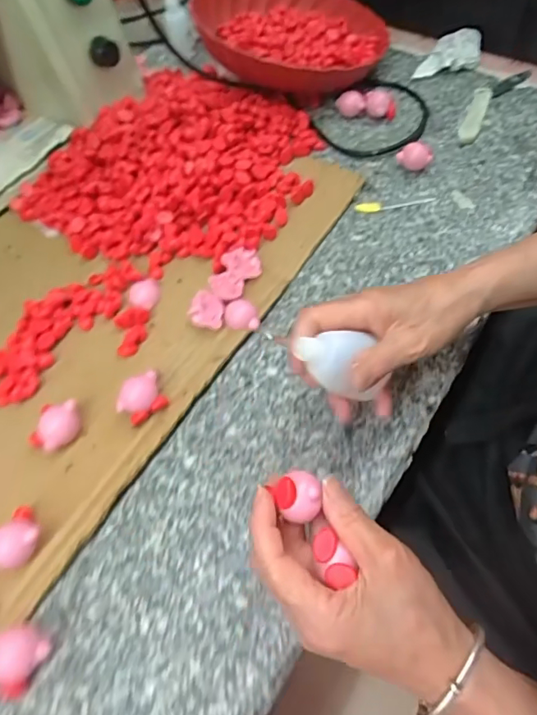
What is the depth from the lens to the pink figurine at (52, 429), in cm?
38.4
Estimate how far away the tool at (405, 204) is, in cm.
52.3
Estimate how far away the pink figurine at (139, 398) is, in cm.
39.5
